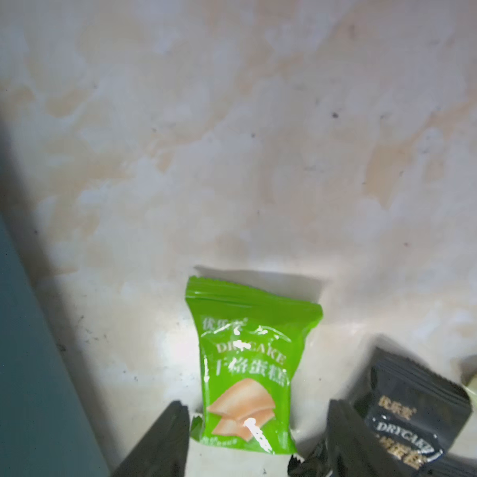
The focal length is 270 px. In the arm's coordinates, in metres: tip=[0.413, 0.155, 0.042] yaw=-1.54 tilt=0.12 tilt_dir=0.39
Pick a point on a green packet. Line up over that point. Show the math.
Green packet: pixel (247, 355)
Going straight down, the gripper lands at: (274, 368)
Error right in the image ≈ -0.011 m
Error up in the image ≈ 0.005 m
Image right, in the arm's axes = (cos(yaw), sin(yaw)) = (cos(-1.54), sin(-1.54)) = (0.031, -1.000)
Image up, in the arm's axes = (-sin(yaw), cos(yaw)) = (1.000, 0.031)
Move = error right × image right + error up × image up = -0.011 × (0.031, -1.000) + 0.005 × (1.000, 0.031) = (0.005, 0.011) m
Target = tip + move = (0.413, 0.155) + (0.005, 0.011) = (0.418, 0.166) m
Length of the move = √(0.005² + 0.011²) = 0.012 m
Lined up to begin with (within 0.02 m)? 0.012 < 0.02, so yes
